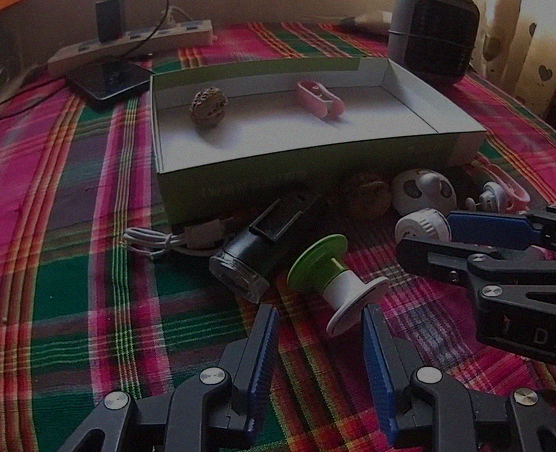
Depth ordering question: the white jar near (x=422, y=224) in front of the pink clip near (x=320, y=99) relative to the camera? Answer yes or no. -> Yes.
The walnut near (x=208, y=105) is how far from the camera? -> The camera sees the walnut near (x=208, y=105) at a depth of 22.6 centimeters.
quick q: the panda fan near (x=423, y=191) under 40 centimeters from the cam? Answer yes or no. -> Yes.
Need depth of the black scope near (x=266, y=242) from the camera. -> Relative to the camera, the black scope near (x=266, y=242) sits at a depth of 14.5 centimeters.
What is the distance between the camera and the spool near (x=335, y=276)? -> In camera coordinates, the spool near (x=335, y=276) has a depth of 13.6 centimeters.
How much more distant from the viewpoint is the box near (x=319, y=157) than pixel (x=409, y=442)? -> The extra depth of the box near (x=319, y=157) over pixel (x=409, y=442) is 11.7 centimeters.
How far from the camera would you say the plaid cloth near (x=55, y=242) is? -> The distance from the camera to the plaid cloth near (x=55, y=242) is 16.4 centimeters.
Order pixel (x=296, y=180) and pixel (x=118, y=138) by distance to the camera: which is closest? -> Checking pixel (x=296, y=180) against pixel (x=118, y=138), the one with less depth is pixel (x=296, y=180).
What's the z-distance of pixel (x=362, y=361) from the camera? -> Seen from the camera, pixel (x=362, y=361) lies at a depth of 12.8 centimeters.
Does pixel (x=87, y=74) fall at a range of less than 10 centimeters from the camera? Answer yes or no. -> No.
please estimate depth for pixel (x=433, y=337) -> Measured from the camera, pixel (x=433, y=337) is 13.6 centimeters away.
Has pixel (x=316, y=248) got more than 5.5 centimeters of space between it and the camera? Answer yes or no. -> Yes.
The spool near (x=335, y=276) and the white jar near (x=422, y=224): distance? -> The actual distance between the spool near (x=335, y=276) and the white jar near (x=422, y=224) is close to 5.4 centimeters.
